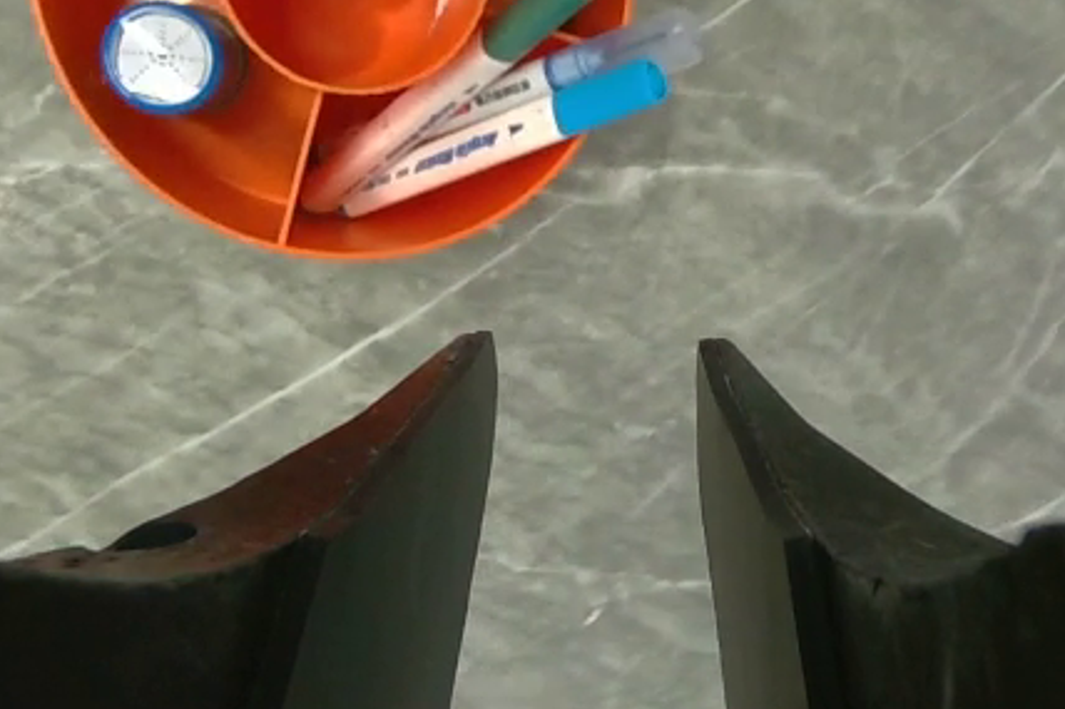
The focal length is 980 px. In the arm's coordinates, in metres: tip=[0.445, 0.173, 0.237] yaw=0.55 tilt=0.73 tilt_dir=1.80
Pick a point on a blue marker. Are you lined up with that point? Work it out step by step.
Blue marker: pixel (633, 88)
Spot straight below the gripper: (485, 221)
Offset right in the picture ≈ 0.036 m
Offset up in the picture ≈ 0.036 m
Picture right, in the arm's axes = (cos(yaw), sin(yaw)) = (cos(0.55), sin(0.55)) = (0.853, 0.523)
Picture up, in the arm's axes = (-sin(yaw), cos(yaw)) = (-0.523, 0.853)
Move = offset right · picture right + offset up · picture up = 0.036 · (0.853, 0.523) + 0.036 · (-0.523, 0.853) = (0.012, 0.050) m
New position = tip + move = (0.445, 0.173) + (0.012, 0.050) = (0.457, 0.223) m
Distance to move = √(0.012² + 0.050²) = 0.051 m
Lined up (within 0.02 m)? 0.051 ≥ 0.02, so no
